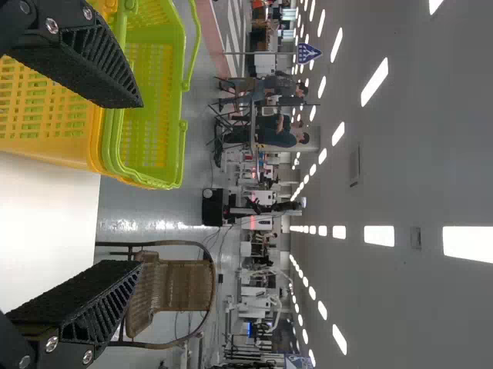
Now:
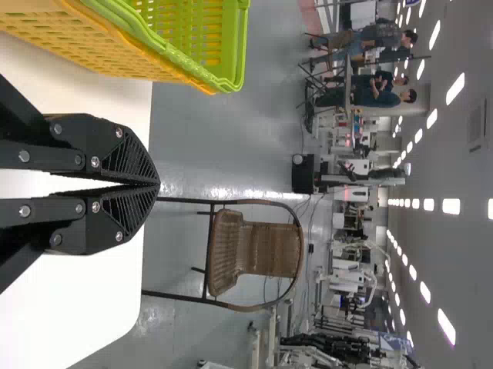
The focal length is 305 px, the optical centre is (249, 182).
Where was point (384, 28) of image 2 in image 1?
[281, 79]
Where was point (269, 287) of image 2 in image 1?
[181, 322]
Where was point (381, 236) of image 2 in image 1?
[285, 261]
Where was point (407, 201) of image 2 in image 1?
[306, 227]
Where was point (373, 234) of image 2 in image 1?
[278, 259]
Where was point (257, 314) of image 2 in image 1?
[169, 352]
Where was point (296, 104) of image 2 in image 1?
[206, 141]
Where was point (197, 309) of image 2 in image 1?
[109, 353]
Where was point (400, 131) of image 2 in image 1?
[299, 164]
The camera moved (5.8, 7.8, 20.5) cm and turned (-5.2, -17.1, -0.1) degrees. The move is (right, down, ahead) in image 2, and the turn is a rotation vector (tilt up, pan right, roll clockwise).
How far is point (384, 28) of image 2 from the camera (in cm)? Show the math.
Match in image 1: (281, 79)
Lens distortion: small
With the camera's turn undone = (281, 79) rotated by (5.2, 17.1, 0.1) degrees = (383, 37)
Shift in y = 37 − 28 = 9 px, too small to triangulate
Depth ≈ 501.4 cm
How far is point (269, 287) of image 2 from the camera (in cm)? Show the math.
Match in image 1: (181, 322)
Lens distortion: small
With the camera's turn undone = (181, 322) rotated by (5.2, 17.1, 0.1) degrees = (274, 287)
Shift in x = 274 − 269 = 5 px, too small to triangulate
Depth ≈ 373.8 cm
